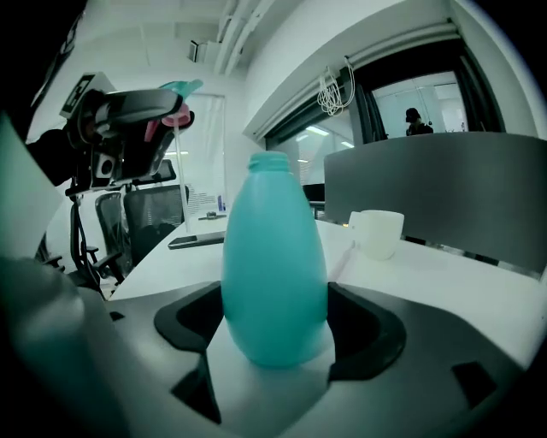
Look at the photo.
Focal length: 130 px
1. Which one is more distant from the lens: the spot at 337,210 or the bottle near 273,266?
The spot at 337,210
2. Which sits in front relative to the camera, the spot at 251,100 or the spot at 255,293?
The spot at 255,293
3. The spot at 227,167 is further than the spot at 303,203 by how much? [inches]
57.4 inches
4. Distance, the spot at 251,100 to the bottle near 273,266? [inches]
72.3 inches
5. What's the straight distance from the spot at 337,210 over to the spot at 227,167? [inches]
59.9 inches
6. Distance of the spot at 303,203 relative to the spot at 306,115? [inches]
60.2 inches
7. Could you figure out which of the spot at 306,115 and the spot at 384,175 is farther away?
The spot at 306,115
